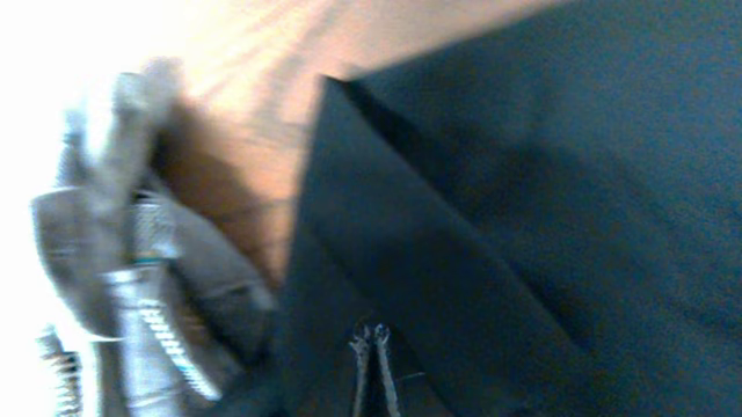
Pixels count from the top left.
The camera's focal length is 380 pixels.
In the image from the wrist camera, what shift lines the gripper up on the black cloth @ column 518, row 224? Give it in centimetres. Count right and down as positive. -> 4.4, -1.8
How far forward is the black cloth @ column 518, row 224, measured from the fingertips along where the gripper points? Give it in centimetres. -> 2.9
